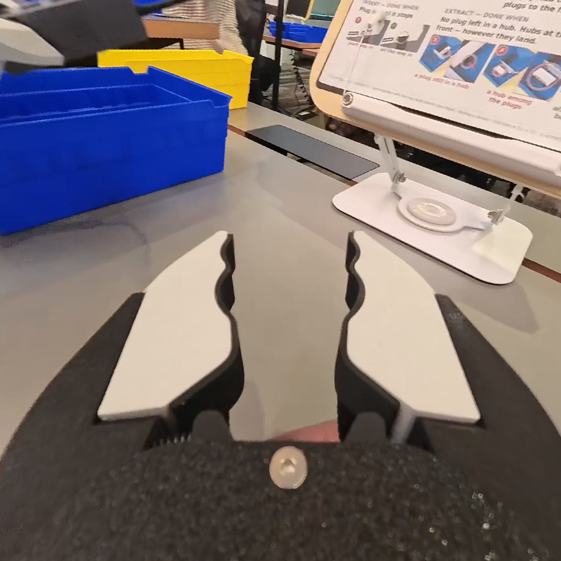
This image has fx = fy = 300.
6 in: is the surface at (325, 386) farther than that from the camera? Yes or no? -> yes
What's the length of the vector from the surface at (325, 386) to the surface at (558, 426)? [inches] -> 6.2 in
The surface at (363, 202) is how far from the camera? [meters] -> 0.404 m
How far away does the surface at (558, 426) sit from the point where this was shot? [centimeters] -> 20.6 cm
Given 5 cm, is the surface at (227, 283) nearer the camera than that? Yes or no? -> no
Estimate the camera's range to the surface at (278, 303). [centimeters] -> 26.8 cm
